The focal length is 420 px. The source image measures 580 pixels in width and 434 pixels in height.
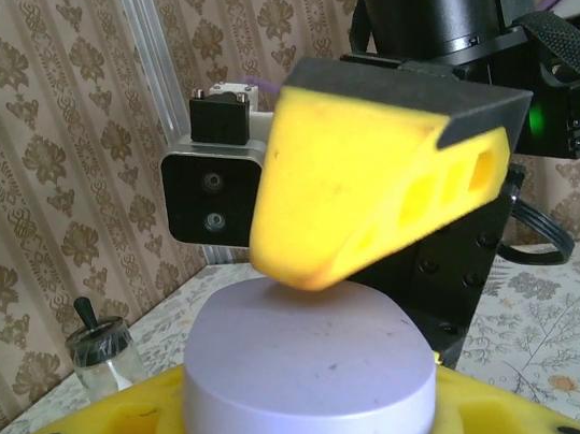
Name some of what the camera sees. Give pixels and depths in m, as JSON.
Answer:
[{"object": "case", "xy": [309, 386], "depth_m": 0.053}]

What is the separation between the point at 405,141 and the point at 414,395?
0.039 meters

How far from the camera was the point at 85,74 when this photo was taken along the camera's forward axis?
0.700 meters

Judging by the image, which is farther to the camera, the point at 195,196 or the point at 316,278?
the point at 195,196

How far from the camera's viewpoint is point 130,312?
725 mm

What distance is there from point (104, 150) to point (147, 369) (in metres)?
0.375

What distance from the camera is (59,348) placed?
1.980 ft

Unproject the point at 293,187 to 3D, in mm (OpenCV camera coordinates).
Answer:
(1, -5, 74)

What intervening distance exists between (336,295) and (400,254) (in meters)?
0.076

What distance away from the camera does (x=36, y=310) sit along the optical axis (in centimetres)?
58.1

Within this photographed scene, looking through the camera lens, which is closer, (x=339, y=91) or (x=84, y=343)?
(x=339, y=91)

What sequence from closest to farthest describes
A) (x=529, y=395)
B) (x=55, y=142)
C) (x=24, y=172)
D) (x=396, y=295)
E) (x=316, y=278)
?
1. (x=316, y=278)
2. (x=396, y=295)
3. (x=529, y=395)
4. (x=24, y=172)
5. (x=55, y=142)

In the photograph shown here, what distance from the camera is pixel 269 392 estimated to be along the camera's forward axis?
5.2 cm

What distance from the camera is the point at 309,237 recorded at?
2.81 inches

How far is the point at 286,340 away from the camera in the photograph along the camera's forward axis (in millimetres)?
63

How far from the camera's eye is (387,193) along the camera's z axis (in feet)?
0.226

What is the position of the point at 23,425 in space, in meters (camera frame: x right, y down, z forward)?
(-0.325, 0.255, 0.506)

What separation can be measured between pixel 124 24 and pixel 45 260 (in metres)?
0.457
